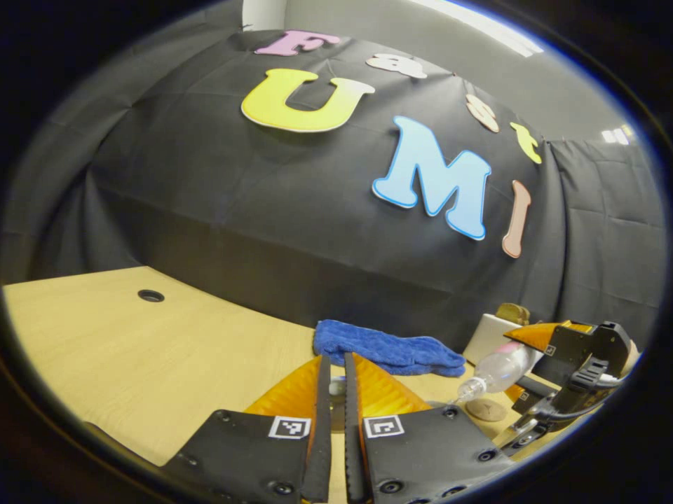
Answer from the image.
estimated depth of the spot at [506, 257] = 598 mm
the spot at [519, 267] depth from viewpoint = 610 mm
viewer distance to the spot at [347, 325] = 519 mm
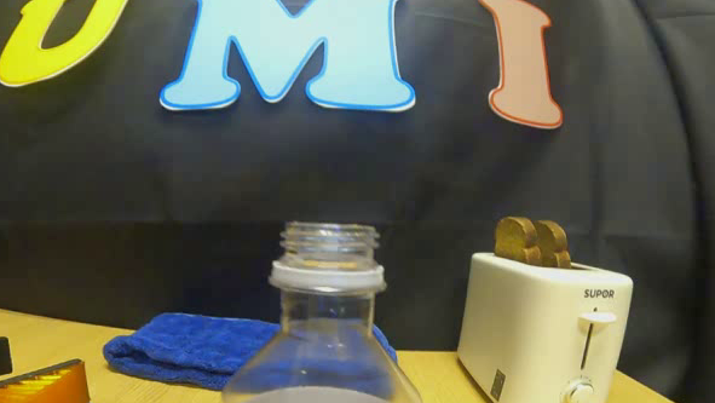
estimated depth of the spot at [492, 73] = 563 mm
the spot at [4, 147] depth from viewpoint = 447 mm
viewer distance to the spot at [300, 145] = 496 mm
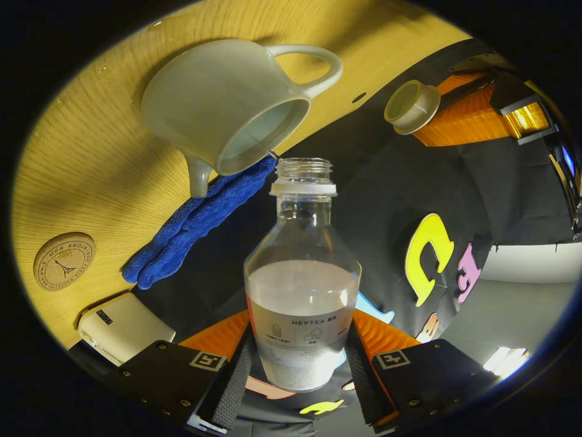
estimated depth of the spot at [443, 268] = 572 mm
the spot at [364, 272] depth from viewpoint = 463 mm
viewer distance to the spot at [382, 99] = 460 mm
